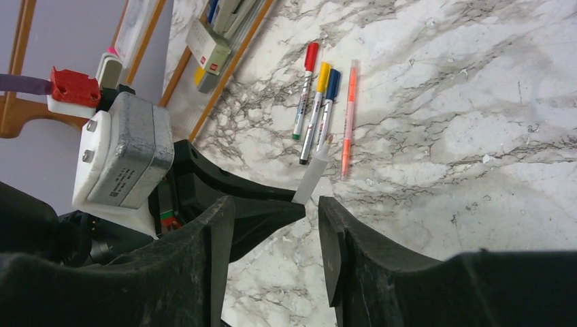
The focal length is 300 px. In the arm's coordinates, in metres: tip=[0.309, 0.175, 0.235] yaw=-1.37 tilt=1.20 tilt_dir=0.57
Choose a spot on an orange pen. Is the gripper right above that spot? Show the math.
Orange pen: at (351, 102)
Going straight down, the gripper lands at: (425, 209)
Offset right in the picture ~ -0.074 m
Offset up in the picture ~ 0.136 m
Picture right, in the arm's axes = (cos(yaw), sin(yaw)) = (cos(-1.37), sin(-1.37)) = (0.199, -0.980)
Picture up, in the arm's axes = (-sin(yaw), cos(yaw)) = (0.980, 0.199)
Move = offset right * picture right + offset up * picture up = -0.074 * (0.199, -0.980) + 0.136 * (0.980, 0.199) = (0.119, 0.100) m
Goal = tip + move = (0.309, 0.175) + (0.119, 0.100) = (0.428, 0.275) m
Length of the move = sqrt(0.119**2 + 0.100**2) = 0.155 m
Lined up (within 0.02 m)? 0.155 >= 0.02, so no
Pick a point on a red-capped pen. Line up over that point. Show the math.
Red-capped pen: at (313, 47)
Going straight down, the gripper lands at: (425, 209)
Offset right in the picture ~ -0.128 m
Offset up in the picture ~ 0.233 m
Picture right, in the arm's axes = (cos(yaw), sin(yaw)) = (cos(-1.37), sin(-1.37)) = (0.199, -0.980)
Picture up, in the arm's axes = (-sin(yaw), cos(yaw)) = (0.980, 0.199)
Move = offset right * picture right + offset up * picture up = -0.128 * (0.199, -0.980) + 0.233 * (0.980, 0.199) = (0.203, 0.172) m
Goal = tip + move = (0.309, 0.175) + (0.203, 0.172) = (0.512, 0.347) m
Length of the move = sqrt(0.203**2 + 0.172**2) = 0.266 m
Lined up before the move (within 0.02 m)? 0.266 >= 0.02, so no
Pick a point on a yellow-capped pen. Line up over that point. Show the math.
Yellow-capped pen: at (325, 67)
Going straight down, the gripper lands at: (425, 209)
Offset right in the picture ~ -0.109 m
Offset up in the picture ~ 0.195 m
Picture right, in the arm's axes = (cos(yaw), sin(yaw)) = (cos(-1.37), sin(-1.37)) = (0.199, -0.980)
Picture up, in the arm's axes = (-sin(yaw), cos(yaw)) = (0.980, 0.199)
Move = offset right * picture right + offset up * picture up = -0.109 * (0.199, -0.980) + 0.195 * (0.980, 0.199) = (0.169, 0.146) m
Goal = tip + move = (0.309, 0.175) + (0.169, 0.146) = (0.478, 0.321) m
Length of the move = sqrt(0.169**2 + 0.146**2) = 0.223 m
Lined up before the move (within 0.02 m)? 0.223 >= 0.02, so no
